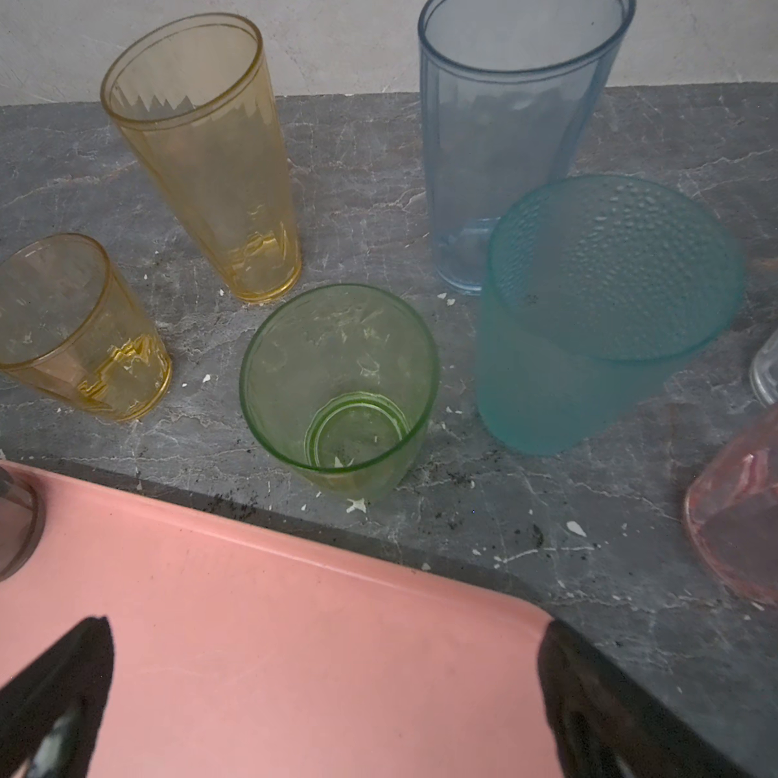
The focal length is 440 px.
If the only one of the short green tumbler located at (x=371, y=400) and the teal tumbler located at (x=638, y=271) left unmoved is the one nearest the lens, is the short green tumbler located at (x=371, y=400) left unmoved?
no
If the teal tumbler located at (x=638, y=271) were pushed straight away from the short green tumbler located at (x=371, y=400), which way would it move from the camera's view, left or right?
right
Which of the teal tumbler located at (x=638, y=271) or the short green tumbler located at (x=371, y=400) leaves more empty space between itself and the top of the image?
the short green tumbler
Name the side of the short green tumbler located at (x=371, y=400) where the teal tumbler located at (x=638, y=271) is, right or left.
right
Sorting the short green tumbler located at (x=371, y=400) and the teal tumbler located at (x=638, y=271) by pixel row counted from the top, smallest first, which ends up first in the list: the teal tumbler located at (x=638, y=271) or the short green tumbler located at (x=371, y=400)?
the teal tumbler
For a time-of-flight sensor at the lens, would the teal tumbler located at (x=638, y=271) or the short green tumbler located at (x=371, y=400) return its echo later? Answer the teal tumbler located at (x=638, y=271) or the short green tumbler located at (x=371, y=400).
the short green tumbler
